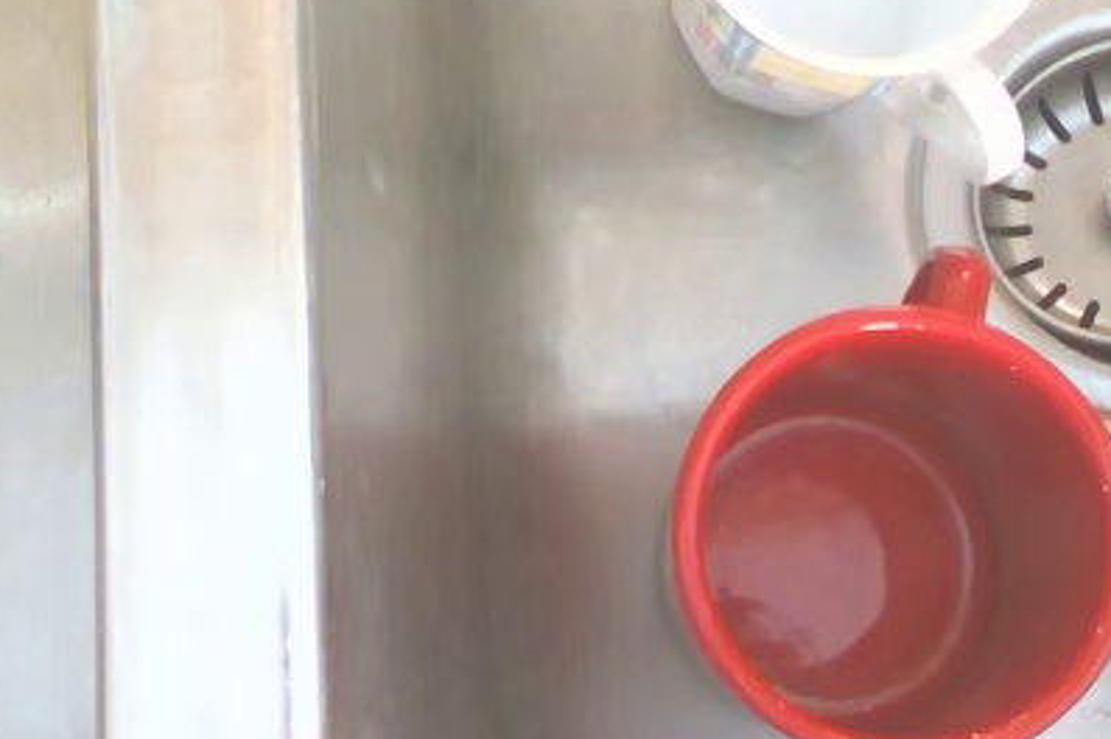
> If this photo were printed and then turned round through a half circle, which side would the red cup be on, right or left?
(1) right
(2) left
(2)
> For someone standing in front of the camera and facing it, is the red cup to their left or right?
(1) right
(2) left
(2)
